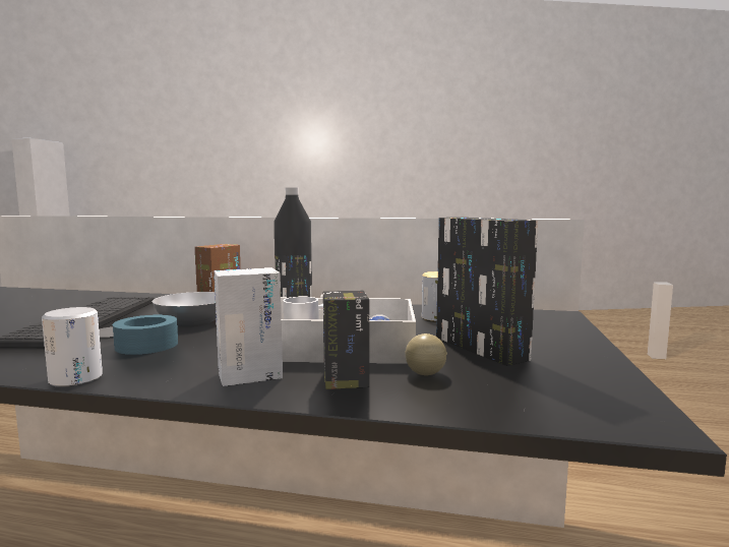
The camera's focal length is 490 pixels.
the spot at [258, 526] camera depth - 141.9 centimetres.
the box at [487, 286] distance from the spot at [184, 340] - 60.8 centimetres.
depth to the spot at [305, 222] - 113.5 centimetres.
